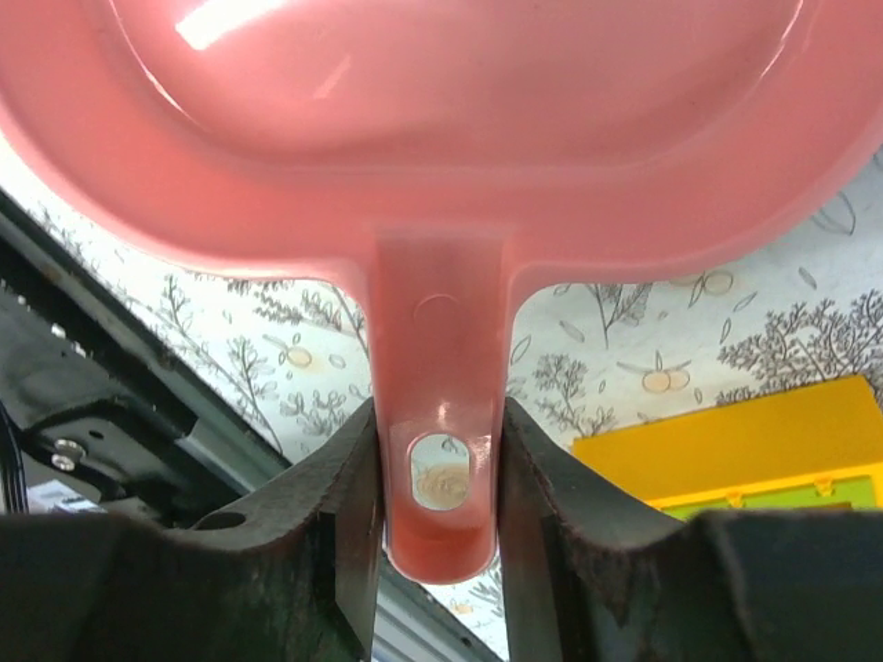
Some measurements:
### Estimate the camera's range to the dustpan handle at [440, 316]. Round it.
11 centimeters

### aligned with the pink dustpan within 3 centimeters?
No

